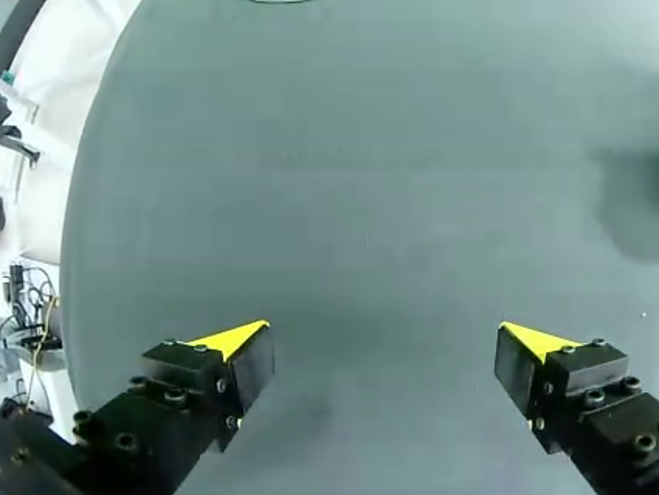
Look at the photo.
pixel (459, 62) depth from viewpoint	18.4 centimetres
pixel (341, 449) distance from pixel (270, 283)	10.8 centimetres
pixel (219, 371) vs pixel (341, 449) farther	Pixel (341, 449)
